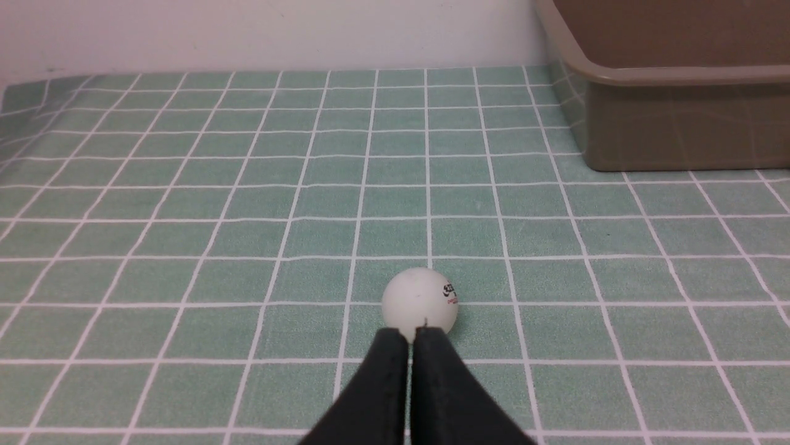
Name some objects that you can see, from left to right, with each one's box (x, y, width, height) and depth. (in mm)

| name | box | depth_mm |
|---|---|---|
| white ball | [382, 267, 77, 77] | 269 |
| brown plastic bin | [534, 0, 256, 171] | 323 |

